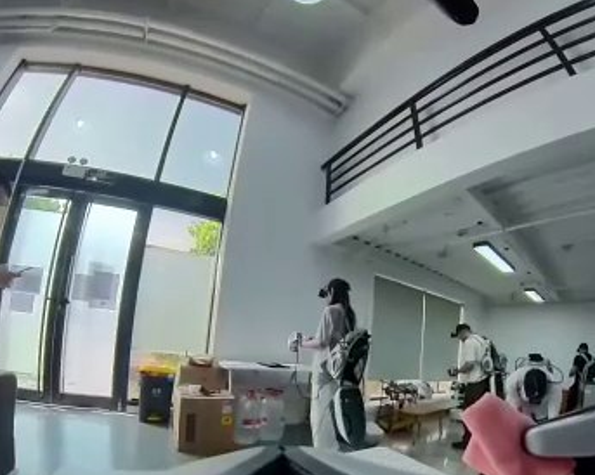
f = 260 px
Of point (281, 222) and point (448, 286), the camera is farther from point (448, 286).
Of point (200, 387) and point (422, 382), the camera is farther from point (422, 382).
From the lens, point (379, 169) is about 3.1m away.
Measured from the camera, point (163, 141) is 3.2m away.
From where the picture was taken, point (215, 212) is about 3.2m away.
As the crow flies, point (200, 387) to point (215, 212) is 2.1m.
